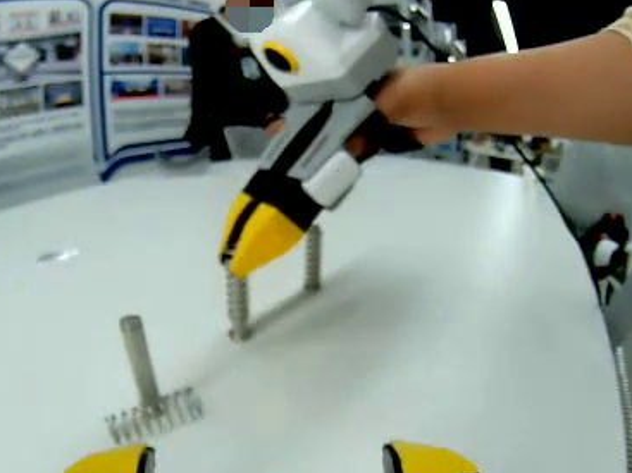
- Ranking point <248, 370> and point <147, 110> by distance from the camera, which comes out farther?
- point <147, 110>
- How far back from the lens is point <166, 157>? A rough figure will do.
- 97 cm
- What's the distance to point <517, 331> from the camera position? A rough figure will do.
- 26 cm
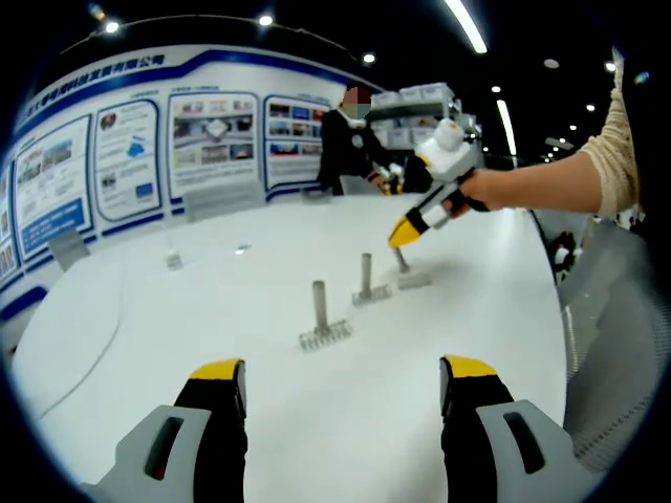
- Ranking point <375, 405> and point <420, 344> by distance from the camera, which comes out farther?
- point <420, 344>
- How far back from the lens is point <255, 228>? A rough figure will do.
- 64 cm
- What's the distance to point <253, 166> from the camera position? A rough figure will do.
- 198 cm
